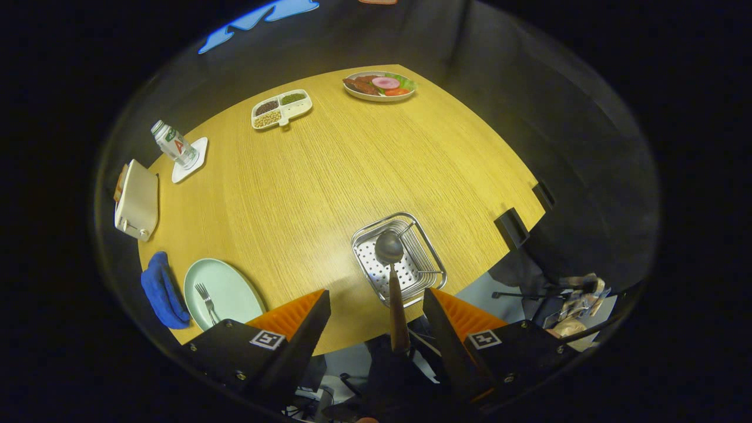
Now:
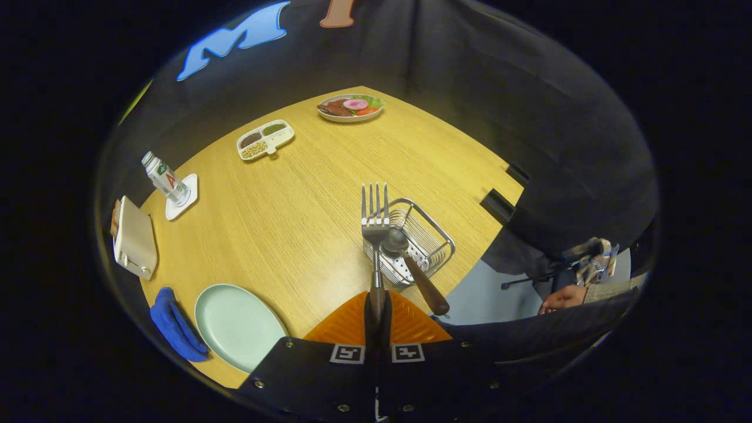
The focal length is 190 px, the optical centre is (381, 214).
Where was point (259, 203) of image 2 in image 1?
[260, 179]
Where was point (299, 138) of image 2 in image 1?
[316, 112]
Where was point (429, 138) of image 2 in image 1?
[458, 132]
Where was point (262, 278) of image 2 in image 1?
[250, 258]
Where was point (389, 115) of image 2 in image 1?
[420, 100]
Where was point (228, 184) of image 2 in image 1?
[234, 154]
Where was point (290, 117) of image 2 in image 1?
[312, 87]
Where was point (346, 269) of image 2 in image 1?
[333, 264]
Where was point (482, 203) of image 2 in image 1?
[496, 221]
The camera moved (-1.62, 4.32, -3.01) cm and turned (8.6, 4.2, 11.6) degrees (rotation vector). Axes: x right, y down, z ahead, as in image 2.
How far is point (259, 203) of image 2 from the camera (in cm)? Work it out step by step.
Same point in image 1: (260, 179)
Lens distortion: too large to triangulate
Depth ≈ 32.4 cm
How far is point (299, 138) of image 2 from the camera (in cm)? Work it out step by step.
Same point in image 1: (316, 112)
Lens distortion: too large to triangulate
Depth ≈ 43.8 cm
